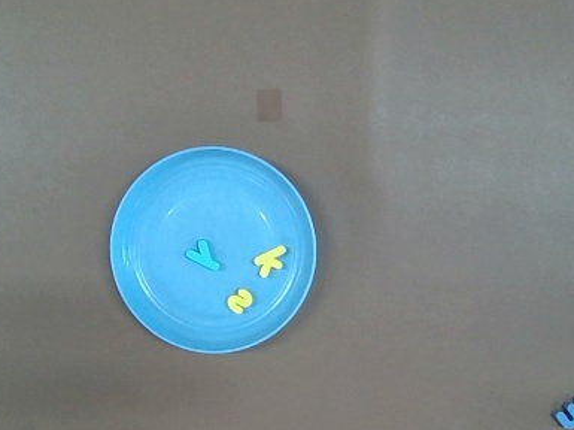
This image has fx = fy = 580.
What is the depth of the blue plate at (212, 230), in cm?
55.2
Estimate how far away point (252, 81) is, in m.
0.551
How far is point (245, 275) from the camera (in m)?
0.573
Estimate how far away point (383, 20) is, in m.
0.541
